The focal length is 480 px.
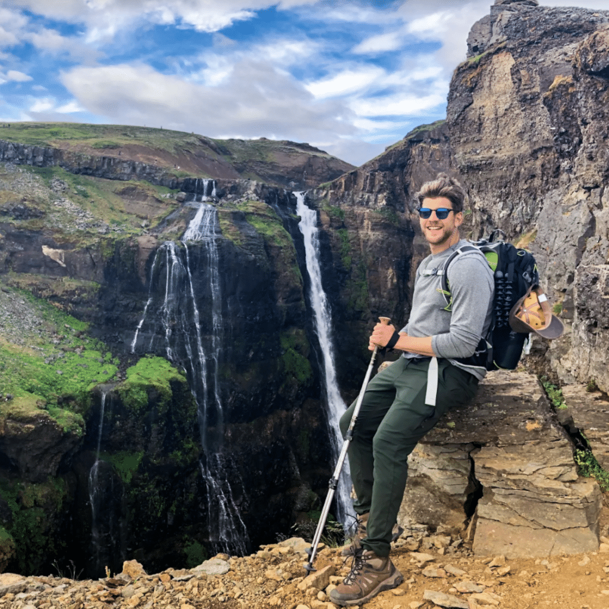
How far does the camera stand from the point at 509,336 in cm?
374

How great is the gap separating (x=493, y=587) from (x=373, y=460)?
1207 millimetres

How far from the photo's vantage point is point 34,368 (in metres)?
19.6

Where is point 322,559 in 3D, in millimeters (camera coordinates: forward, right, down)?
(4066, 150, 2174)

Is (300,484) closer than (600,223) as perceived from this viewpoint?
No

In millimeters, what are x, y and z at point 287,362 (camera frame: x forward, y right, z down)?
(27812, -989, 3384)

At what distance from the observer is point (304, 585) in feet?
11.5

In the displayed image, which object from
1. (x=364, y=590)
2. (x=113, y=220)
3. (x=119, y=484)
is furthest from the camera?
(x=113, y=220)

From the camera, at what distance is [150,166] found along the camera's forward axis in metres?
34.1

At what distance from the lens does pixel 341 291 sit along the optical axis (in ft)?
113

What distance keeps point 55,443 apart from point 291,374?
43.8 feet

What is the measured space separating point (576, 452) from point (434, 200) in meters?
2.70

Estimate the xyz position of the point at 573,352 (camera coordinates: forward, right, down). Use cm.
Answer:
(583, 329, 59)

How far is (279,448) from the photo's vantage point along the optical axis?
25.4m

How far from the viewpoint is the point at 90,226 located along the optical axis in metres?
27.1

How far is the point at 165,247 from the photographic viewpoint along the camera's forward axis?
25609 mm

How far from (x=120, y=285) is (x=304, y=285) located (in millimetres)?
11858

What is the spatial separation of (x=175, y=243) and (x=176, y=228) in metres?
2.32

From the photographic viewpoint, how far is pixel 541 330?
11.6 feet

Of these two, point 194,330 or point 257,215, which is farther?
point 257,215

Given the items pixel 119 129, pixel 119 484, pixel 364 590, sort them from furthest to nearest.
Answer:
1. pixel 119 129
2. pixel 119 484
3. pixel 364 590

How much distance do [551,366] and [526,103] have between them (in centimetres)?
1909
